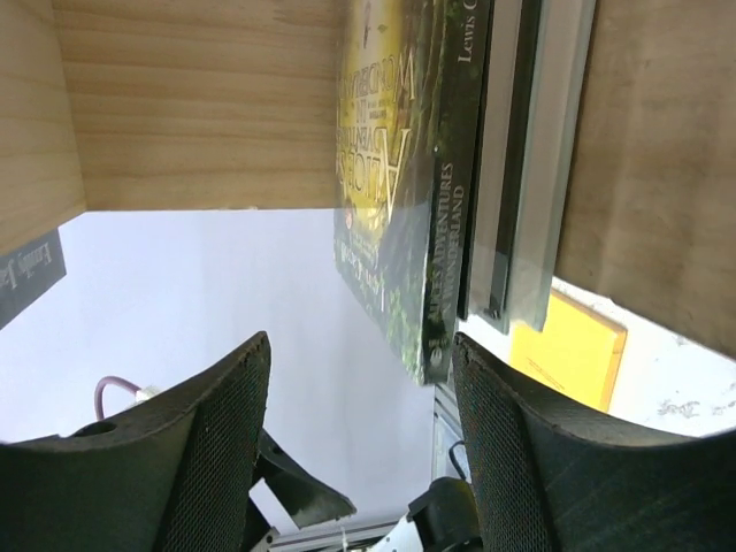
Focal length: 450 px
### Does the gap between the lens and the green book at x=391, y=207 exceed 30 cm?
no

### How far off is the spot at pixel x=388, y=41 from whoever took this picture?
17.1 cm

### Range to the shelf at x=196, y=102?
25.4 cm

### Give the depth of the spot at pixel x=531, y=120 relative to the camera.
14.4 cm

### What's the z-distance of the spot at pixel x=441, y=480 from the camera?
51.4 cm

### Depth of the spot at pixel x=531, y=389 from the viewer?
9.5 cm

